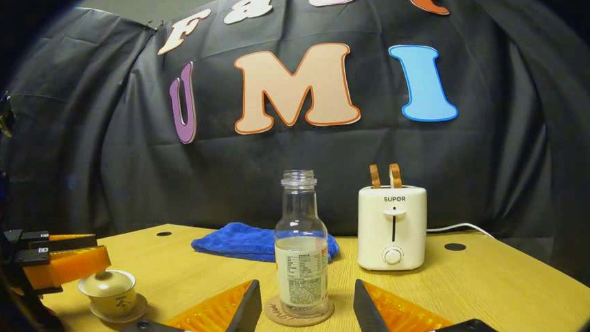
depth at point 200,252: 487 mm
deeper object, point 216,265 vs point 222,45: Point 222,45
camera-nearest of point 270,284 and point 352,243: Point 270,284
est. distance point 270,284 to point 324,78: 614 mm
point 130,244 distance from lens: 501 mm
